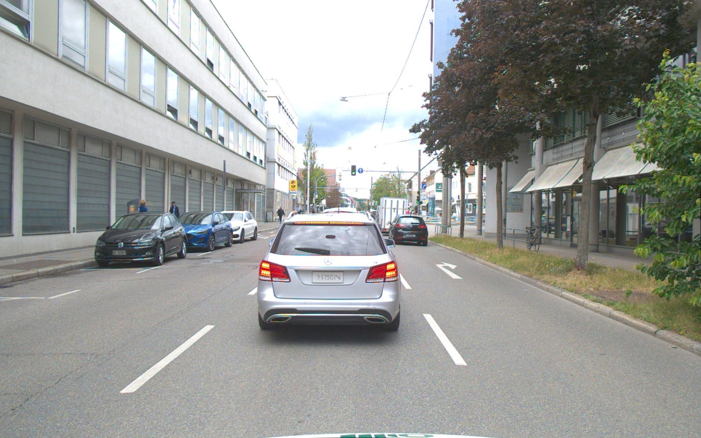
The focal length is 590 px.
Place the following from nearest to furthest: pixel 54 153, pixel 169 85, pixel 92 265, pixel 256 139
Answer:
pixel 92 265, pixel 54 153, pixel 169 85, pixel 256 139

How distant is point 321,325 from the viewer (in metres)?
6.70

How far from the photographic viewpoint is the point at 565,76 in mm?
14241

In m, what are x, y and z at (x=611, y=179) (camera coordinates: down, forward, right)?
(-1.27, 21.56, 9.32)

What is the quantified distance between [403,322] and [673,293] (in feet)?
12.7

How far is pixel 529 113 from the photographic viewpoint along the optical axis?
20014 millimetres

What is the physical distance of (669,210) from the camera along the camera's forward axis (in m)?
8.10

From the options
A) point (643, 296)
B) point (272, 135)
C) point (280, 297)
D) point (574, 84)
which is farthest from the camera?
point (272, 135)

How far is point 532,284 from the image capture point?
13.8m

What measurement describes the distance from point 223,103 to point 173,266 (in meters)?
24.0

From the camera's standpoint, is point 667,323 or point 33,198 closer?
point 667,323

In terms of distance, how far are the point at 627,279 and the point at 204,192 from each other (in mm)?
29745

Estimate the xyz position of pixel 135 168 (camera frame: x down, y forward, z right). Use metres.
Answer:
(-1.96, 26.13, -9.78)

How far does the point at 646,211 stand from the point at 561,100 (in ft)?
44.8

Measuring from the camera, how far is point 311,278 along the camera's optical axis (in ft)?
22.1

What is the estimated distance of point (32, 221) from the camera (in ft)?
59.0

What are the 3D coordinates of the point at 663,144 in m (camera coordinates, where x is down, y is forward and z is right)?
(-0.89, 7.78, 4.06)

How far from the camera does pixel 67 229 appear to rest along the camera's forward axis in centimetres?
2008

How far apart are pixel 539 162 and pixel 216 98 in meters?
19.8

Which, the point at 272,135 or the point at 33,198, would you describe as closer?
the point at 33,198

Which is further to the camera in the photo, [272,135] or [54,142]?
[272,135]

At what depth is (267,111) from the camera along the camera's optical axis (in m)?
65.0

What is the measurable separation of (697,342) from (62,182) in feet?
61.9
